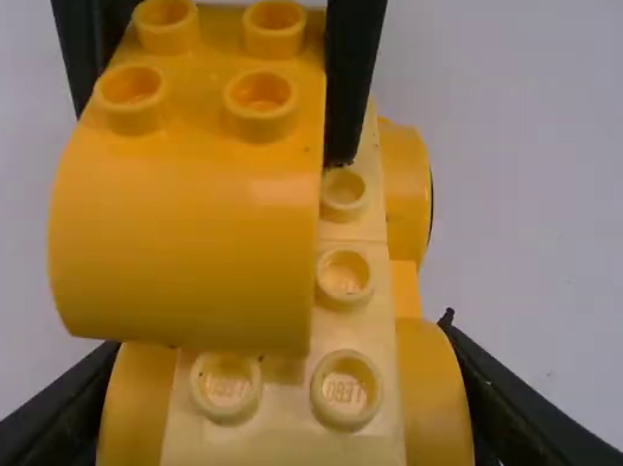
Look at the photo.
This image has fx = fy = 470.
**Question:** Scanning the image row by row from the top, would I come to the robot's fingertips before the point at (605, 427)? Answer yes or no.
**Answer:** Yes.

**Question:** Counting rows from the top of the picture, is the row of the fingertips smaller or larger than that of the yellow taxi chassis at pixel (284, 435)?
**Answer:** Smaller.

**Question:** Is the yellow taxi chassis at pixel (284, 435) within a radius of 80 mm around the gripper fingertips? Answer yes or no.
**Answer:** Yes.

